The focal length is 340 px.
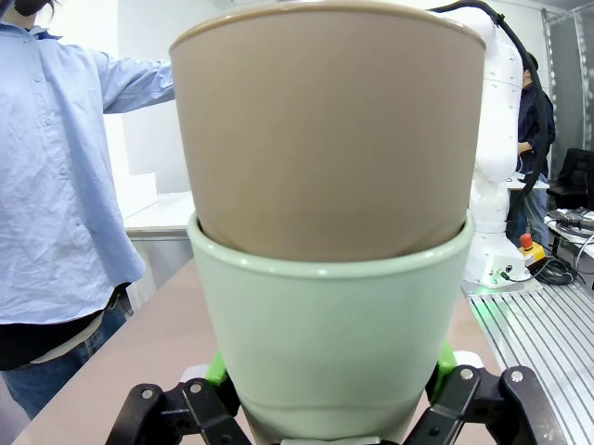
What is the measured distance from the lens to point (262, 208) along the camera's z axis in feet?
0.202

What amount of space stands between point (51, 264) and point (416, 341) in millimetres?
602

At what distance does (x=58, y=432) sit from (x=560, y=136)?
14.515ft

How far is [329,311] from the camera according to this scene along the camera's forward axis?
6.4 centimetres

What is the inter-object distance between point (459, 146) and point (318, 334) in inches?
1.87

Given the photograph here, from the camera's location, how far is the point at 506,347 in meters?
0.578

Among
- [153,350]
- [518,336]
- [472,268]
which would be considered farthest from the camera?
[472,268]

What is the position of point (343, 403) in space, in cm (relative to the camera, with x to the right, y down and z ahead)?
(1.2, 4.5, 7.7)

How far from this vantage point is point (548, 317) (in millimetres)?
636

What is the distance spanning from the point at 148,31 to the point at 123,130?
2.523 ft

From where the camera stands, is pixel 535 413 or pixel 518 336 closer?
pixel 535 413

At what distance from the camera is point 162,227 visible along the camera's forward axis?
122.4 centimetres

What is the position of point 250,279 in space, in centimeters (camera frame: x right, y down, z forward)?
(-0.9, 1.0, 6.5)

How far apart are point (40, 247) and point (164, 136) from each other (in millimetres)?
1971

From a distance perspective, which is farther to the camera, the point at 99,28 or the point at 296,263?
the point at 99,28

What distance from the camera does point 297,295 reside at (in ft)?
0.208

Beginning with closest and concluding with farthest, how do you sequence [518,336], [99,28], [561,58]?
[518,336] → [99,28] → [561,58]

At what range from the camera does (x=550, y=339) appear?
21.99 inches

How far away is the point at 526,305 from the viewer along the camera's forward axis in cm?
70.1

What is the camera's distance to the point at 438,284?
67mm

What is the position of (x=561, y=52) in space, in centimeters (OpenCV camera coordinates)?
(306.4, -204.8, 264.4)

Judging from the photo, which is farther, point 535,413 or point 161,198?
point 161,198

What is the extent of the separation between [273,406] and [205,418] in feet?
0.064
